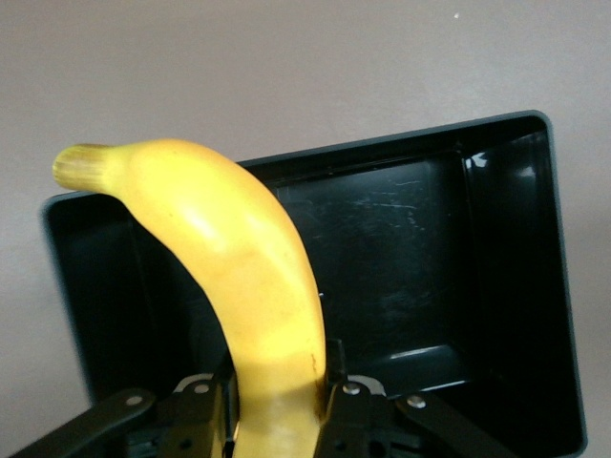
### Can you tell how far the box near [419, 266] is from the camera?
About 0.339 meters.

### Along the viewing direction, how far away is the banana near [239, 277]?
That's 0.117 meters.

### How far does the camera sit from point [464, 172]?
Estimated at 0.333 meters.

